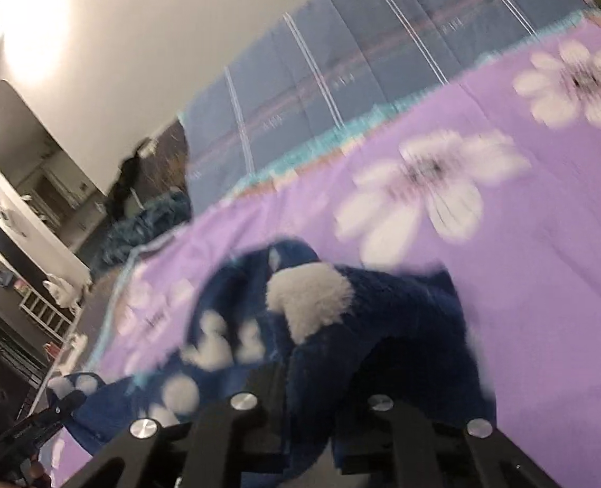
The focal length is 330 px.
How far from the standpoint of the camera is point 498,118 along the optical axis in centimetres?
37.9

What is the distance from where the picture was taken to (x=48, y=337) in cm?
319.9

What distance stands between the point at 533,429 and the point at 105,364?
0.838 m

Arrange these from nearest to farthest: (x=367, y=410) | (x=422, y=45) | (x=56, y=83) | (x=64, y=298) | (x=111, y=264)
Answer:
(x=367, y=410), (x=422, y=45), (x=111, y=264), (x=56, y=83), (x=64, y=298)

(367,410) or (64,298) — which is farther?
(64,298)

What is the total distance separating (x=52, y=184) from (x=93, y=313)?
11.613ft

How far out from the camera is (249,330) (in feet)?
1.062

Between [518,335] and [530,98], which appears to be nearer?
[518,335]

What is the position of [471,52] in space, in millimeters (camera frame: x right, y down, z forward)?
(444, -510, 658)

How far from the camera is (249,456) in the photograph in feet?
0.208

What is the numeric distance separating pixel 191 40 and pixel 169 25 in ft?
0.477

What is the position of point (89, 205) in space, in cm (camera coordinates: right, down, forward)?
(-255.9, -49.6, 332.6)

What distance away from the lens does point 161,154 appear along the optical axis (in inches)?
50.30

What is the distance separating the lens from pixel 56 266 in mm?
2599

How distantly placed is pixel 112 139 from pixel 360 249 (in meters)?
1.715

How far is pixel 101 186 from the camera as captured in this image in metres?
1.746

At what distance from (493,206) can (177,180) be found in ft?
4.142

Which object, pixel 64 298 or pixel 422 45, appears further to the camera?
pixel 64 298

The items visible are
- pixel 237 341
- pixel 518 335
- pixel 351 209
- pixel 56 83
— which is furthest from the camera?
pixel 56 83

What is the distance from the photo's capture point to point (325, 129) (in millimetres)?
861

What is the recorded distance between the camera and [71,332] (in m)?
0.924

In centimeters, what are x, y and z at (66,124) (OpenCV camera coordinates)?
(-140.4, -73.2, 147.7)

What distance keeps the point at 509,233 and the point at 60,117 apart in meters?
2.161
